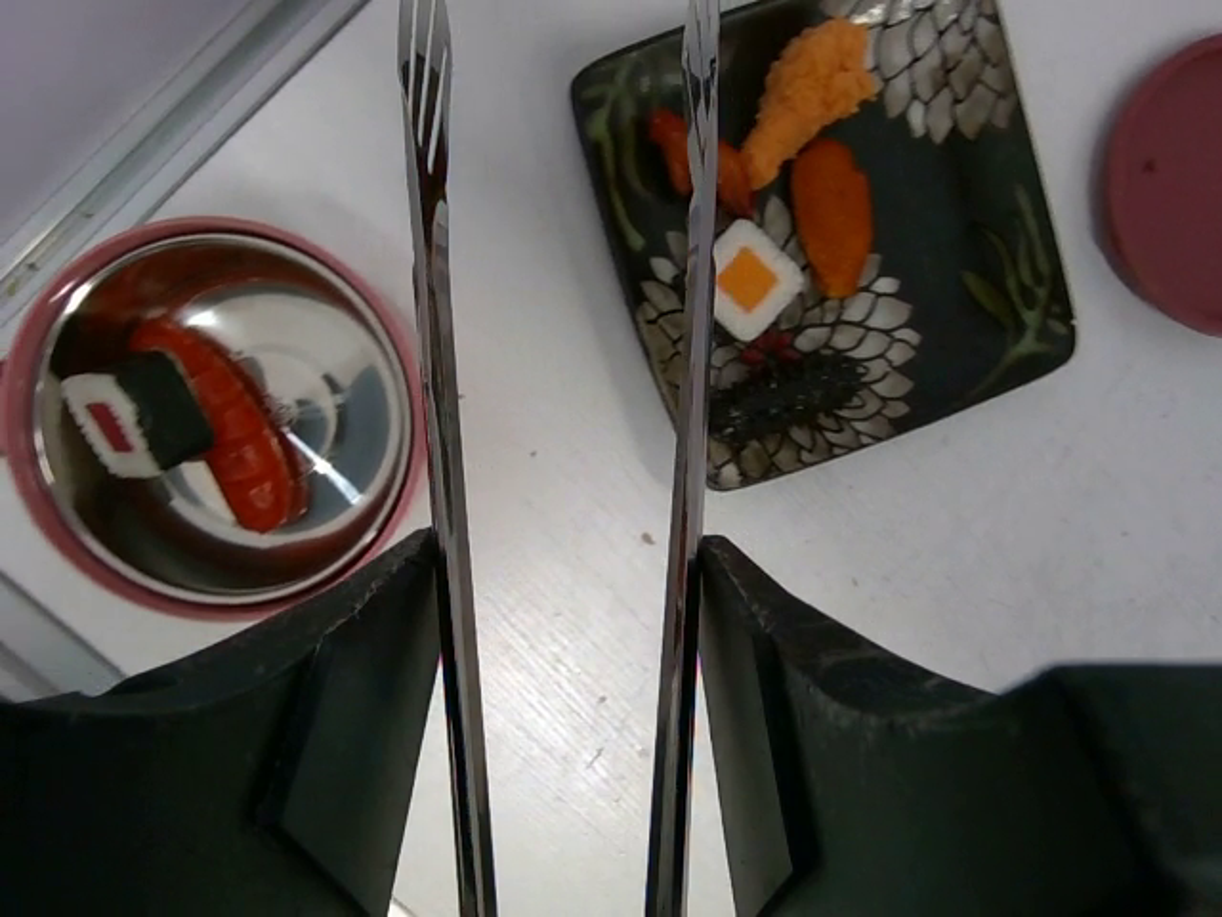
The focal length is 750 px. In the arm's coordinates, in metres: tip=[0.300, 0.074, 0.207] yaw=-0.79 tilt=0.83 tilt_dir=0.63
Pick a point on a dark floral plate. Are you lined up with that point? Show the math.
Dark floral plate: pixel (957, 319)
Spot straight below the gripper: (521, 475)
Offset right in the picture ≈ 0.202 m
Offset up in the picture ≈ 0.072 m
Picture right, in the arm's axes = (cos(yaw), sin(yaw)) = (cos(-0.79), sin(-0.79)) = (0.704, -0.710)
Picture up, in the arm's axes = (-sin(yaw), cos(yaw)) = (0.710, 0.704)
Move = offset right × picture right + offset up × picture up = 0.202 × (0.704, -0.710) + 0.072 × (0.710, 0.704) = (0.193, -0.093) m
New position = tip + move = (0.300, 0.074) + (0.193, -0.093) = (0.493, -0.019) m
Distance to move = √(0.193² + (-0.093)²) = 0.214 m
Lined up (within 0.02 m)? 0.214 ≥ 0.02, so no
